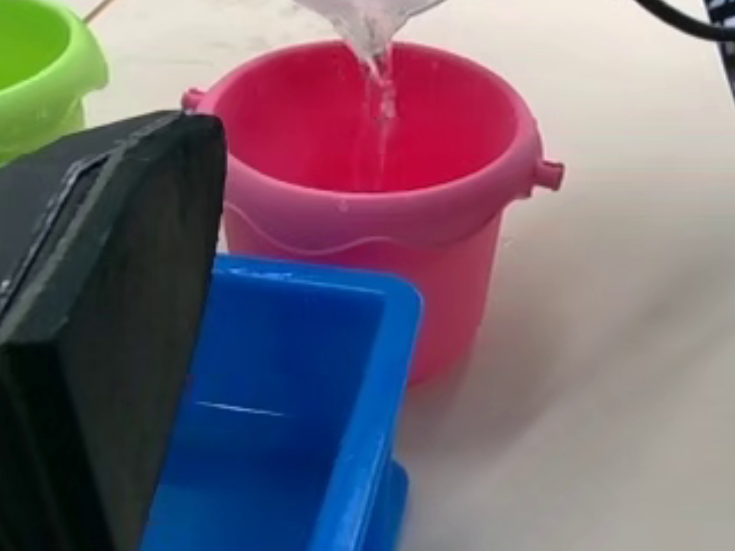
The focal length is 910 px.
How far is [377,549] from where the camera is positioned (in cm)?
23.9

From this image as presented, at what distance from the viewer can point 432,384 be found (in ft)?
1.025

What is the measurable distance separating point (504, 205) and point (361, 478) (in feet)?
0.327

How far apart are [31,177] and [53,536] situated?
0.088ft

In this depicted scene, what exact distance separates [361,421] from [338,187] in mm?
145

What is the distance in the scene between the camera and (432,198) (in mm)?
250

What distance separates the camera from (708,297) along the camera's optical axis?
13.44 inches

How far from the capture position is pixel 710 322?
332 mm

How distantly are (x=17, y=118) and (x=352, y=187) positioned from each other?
0.374 feet

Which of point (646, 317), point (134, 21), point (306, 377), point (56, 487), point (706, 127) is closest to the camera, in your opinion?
point (56, 487)

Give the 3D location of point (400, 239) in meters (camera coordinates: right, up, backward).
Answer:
(0.010, 0.010, -0.252)

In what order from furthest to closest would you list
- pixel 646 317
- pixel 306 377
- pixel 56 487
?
pixel 646 317 → pixel 306 377 → pixel 56 487

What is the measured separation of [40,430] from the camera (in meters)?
0.064

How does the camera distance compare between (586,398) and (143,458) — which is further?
(586,398)

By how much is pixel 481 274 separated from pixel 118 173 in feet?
0.737

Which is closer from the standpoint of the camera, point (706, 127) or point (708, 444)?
point (708, 444)

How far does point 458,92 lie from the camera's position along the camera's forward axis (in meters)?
0.308

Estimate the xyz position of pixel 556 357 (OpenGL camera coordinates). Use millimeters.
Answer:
(68, -29, -320)

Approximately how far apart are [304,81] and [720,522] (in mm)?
196

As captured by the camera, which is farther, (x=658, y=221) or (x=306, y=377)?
(x=658, y=221)

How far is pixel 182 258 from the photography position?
0.280 feet

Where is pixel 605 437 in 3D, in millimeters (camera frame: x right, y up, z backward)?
(78, -53, -293)

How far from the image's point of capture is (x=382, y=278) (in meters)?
0.237
